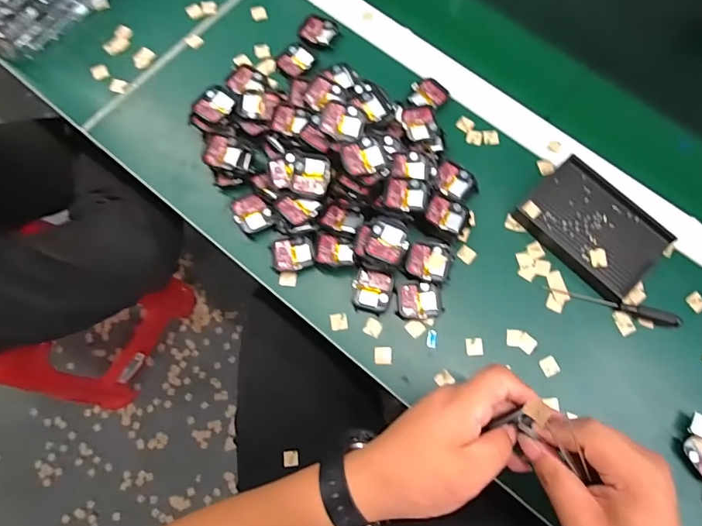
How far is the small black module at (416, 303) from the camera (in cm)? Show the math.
Opposite edges: (396, 301), (441, 301)
Real size ≈ 4.5 cm
Size in the image = 441 − 396 = 45 px
Focal length ≈ 450 px
Depth = focal length × real size / size in the image = 450 × 4.5 / 45 = 45.0 cm
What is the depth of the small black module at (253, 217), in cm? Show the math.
Opposite edges: (243, 196), (261, 233)
Real size ≈ 4.2 cm
Size in the image = √((261 − 243)² + (233 − 196)²) = 41 px
Depth = focal length × real size / size in the image = 450 × 4.2 / 41 = 46.1 cm
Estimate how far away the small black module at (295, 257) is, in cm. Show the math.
Opposite edges: (271, 254), (313, 254)
Real size ≈ 4.3 cm
Size in the image = 313 − 271 = 42 px
Depth = focal length × real size / size in the image = 450 × 4.3 / 42 = 46.1 cm
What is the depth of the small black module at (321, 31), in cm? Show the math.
Opposite edges: (299, 26), (338, 38)
Real size ≈ 4.8 cm
Size in the image = √((338 − 299)² + (38 − 26)²) = 41 px
Depth = focal length × real size / size in the image = 450 × 4.8 / 41 = 52.7 cm
